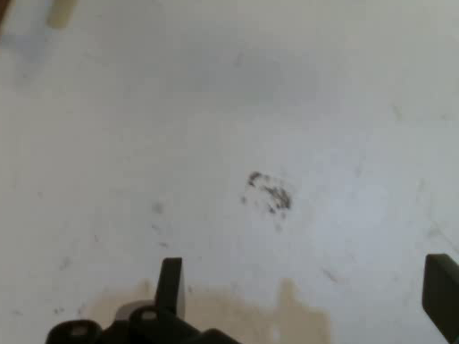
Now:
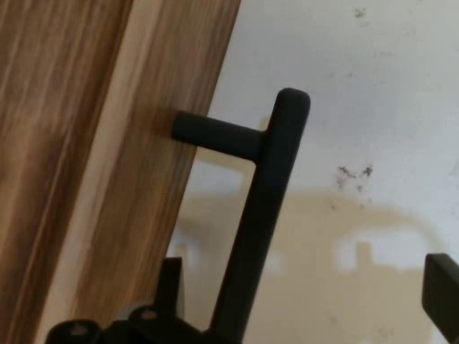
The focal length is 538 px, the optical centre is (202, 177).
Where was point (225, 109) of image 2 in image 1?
out of view
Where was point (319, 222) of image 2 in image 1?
out of view
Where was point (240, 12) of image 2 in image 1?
out of view
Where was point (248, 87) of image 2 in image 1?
out of view
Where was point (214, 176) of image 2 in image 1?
out of view
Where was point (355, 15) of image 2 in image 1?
out of view
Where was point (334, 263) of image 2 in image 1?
out of view
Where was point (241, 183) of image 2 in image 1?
out of view
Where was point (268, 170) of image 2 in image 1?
out of view
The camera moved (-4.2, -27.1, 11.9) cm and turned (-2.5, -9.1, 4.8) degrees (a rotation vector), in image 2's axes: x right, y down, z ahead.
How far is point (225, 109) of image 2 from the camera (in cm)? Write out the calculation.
Same point in image 1: out of view, so can't triangulate
Depth ~ 31.5 cm
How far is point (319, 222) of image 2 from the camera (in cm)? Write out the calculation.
Same point in image 1: out of view, so can't triangulate
Depth ~ 29.5 cm
